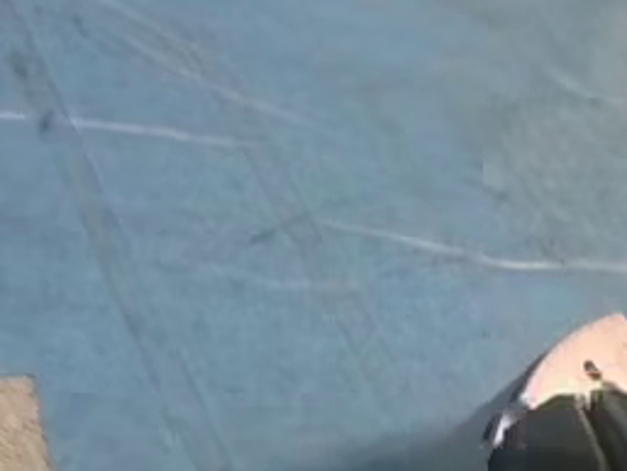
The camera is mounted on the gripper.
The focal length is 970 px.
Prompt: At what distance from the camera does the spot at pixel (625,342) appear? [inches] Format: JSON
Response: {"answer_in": 5}

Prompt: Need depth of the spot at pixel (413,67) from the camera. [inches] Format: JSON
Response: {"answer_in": 9}

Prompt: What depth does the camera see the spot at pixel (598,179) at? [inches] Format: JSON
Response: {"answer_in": 10}

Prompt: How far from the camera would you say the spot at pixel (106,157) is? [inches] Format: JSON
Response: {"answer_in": 6}

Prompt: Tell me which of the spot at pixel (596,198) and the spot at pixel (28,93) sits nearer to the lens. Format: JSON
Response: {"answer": "spot at pixel (28,93)"}

